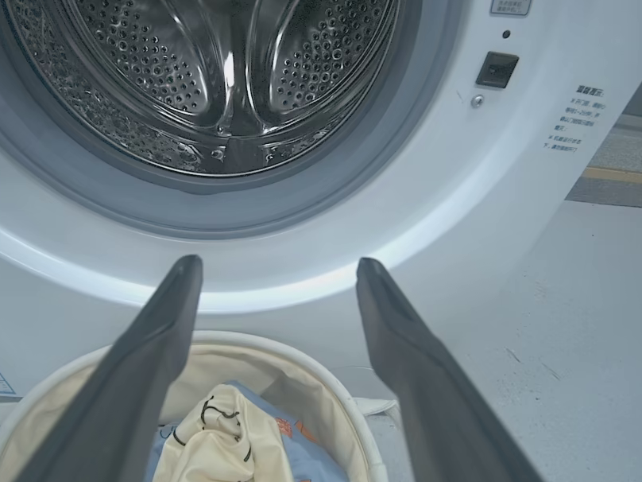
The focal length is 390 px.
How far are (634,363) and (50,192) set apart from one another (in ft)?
3.219

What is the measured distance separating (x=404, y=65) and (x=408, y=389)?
243 mm

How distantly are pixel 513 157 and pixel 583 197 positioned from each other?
112.4 centimetres

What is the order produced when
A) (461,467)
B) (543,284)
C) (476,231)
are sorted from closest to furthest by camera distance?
(461,467)
(476,231)
(543,284)

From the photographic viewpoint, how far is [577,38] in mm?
244

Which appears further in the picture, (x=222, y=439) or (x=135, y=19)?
(x=135, y=19)

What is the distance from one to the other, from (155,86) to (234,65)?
135 mm

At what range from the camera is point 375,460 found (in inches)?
12.78

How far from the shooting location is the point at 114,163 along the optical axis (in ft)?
1.123

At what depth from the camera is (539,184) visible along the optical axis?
1.037 feet

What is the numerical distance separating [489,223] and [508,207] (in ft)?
0.068

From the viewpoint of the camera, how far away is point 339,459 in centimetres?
35.8

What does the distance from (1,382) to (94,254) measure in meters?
0.262

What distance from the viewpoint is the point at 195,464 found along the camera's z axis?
0.928 ft

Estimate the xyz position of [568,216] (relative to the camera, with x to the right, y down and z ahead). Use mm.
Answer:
(703, -69, 1138)

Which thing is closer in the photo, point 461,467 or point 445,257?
point 461,467

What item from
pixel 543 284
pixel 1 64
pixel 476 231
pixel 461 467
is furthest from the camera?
pixel 543 284

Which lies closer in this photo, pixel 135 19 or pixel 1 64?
pixel 1 64

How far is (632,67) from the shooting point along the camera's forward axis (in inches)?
10.13

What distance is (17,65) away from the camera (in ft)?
0.891

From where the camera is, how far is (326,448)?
1.238 ft

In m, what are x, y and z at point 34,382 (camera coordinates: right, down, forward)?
(-0.344, 0.172, 0.440)

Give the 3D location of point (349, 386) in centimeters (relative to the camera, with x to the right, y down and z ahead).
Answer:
(3.5, 18.4, 50.3)
